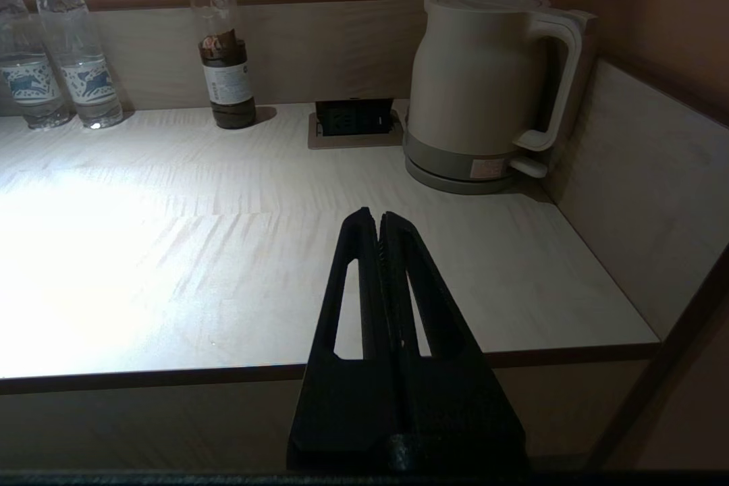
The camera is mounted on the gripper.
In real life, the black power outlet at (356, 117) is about 0.11 m long.
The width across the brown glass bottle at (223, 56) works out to 0.06 m.
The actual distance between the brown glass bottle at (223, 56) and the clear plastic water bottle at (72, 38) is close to 0.21 m.
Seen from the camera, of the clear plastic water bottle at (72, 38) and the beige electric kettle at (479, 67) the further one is the clear plastic water bottle.
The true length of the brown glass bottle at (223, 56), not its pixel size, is 0.13 m.
